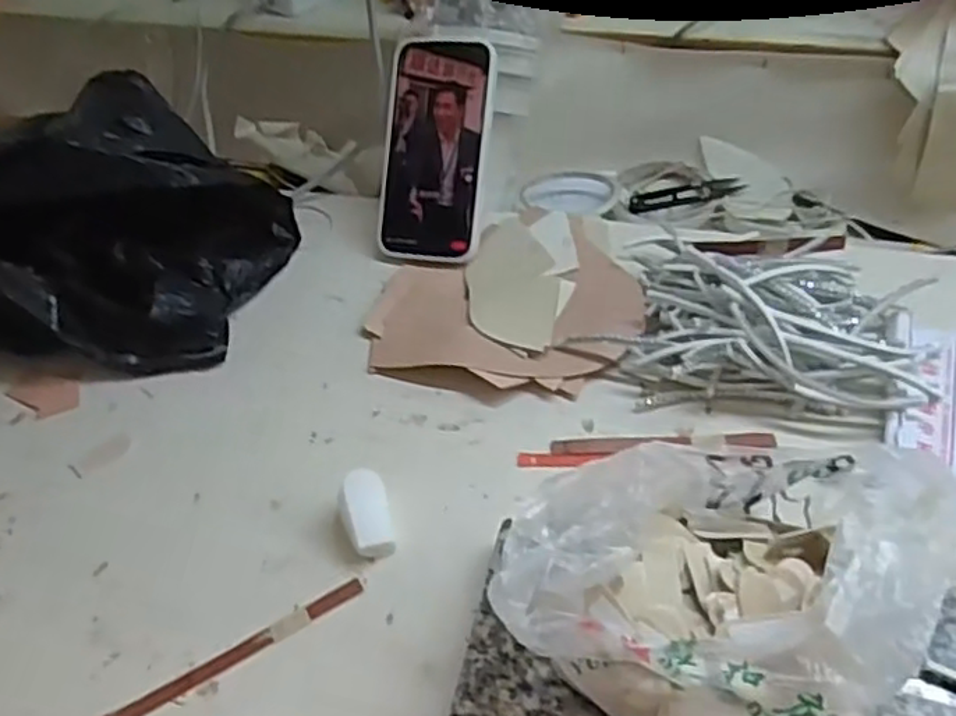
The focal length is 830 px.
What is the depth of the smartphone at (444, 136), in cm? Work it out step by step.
Edges: (447, 37), (425, 261)
True size across the view ~ 17.3 cm
Size in the image = sqrt((447 - 425)**2 + (261 - 37)**2) = 225 px
Depth = focal length * true size / size in the image = 830 * 17.3 / 225 = 63.8 cm
